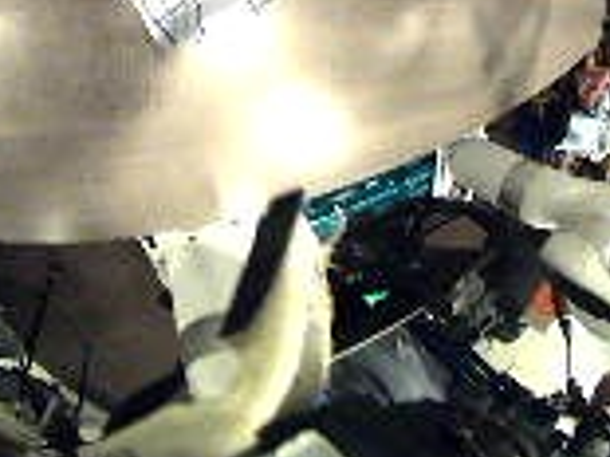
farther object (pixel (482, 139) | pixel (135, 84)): pixel (482, 139)
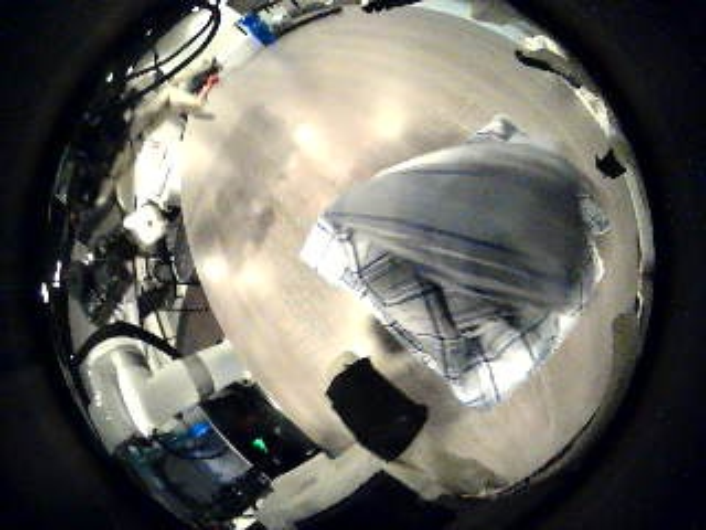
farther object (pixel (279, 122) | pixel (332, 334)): pixel (279, 122)
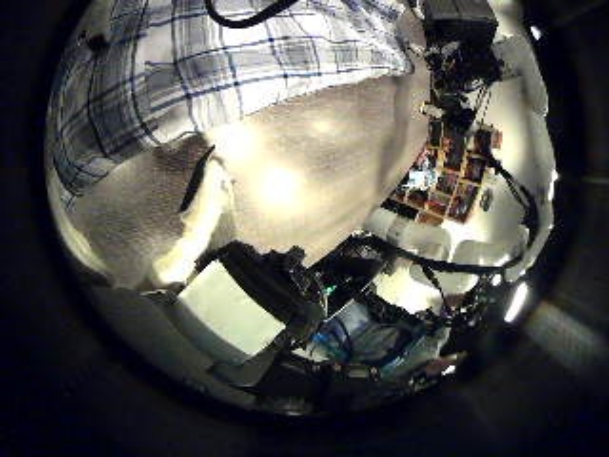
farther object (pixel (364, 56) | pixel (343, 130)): pixel (343, 130)
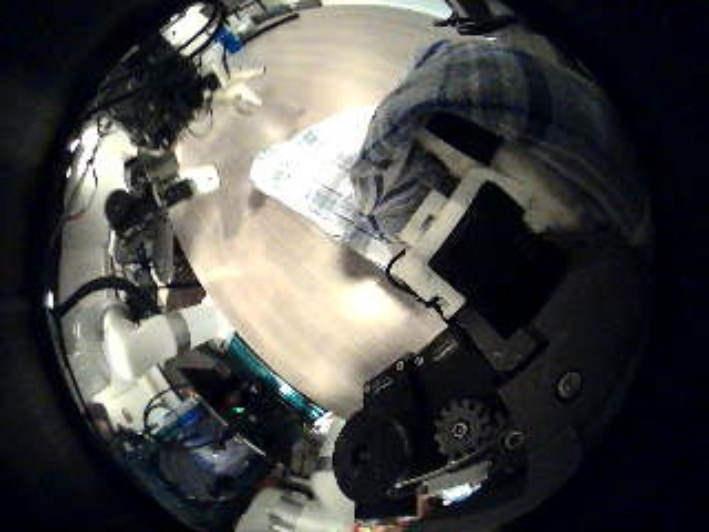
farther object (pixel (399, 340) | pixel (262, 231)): pixel (262, 231)
